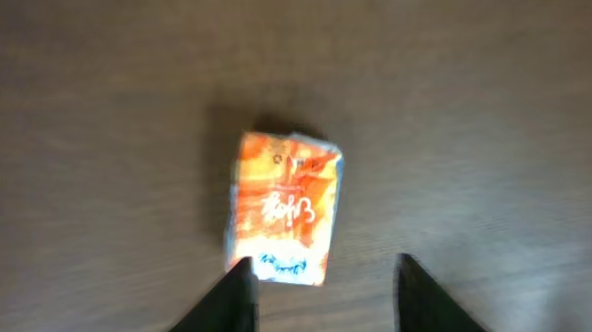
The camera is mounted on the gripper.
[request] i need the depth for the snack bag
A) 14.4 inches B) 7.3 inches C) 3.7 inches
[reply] B)
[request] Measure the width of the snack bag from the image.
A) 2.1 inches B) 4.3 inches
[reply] A)
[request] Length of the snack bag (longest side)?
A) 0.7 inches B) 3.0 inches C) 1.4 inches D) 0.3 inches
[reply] B)
